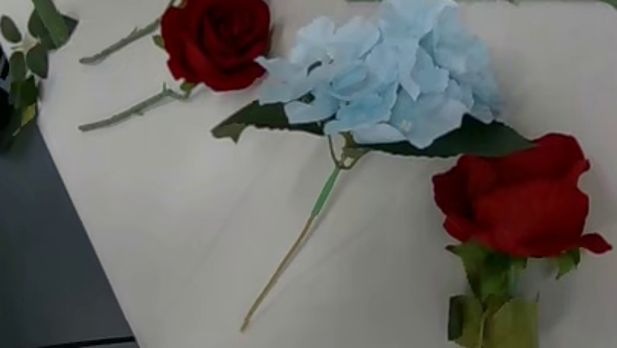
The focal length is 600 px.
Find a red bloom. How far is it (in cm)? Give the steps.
Location: (540, 202)
Endpoints: (445, 226), (581, 192)
Size in the image = √((581 − 445)² + (226 − 192)²) = 140 px
True size ≈ 7.0 cm
Distance from the camera = focal length × true size / size in the image = 600 × 7.0 / 140 = 30.0 cm
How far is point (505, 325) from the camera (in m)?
0.33
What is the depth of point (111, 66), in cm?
66.1
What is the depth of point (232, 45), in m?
0.47
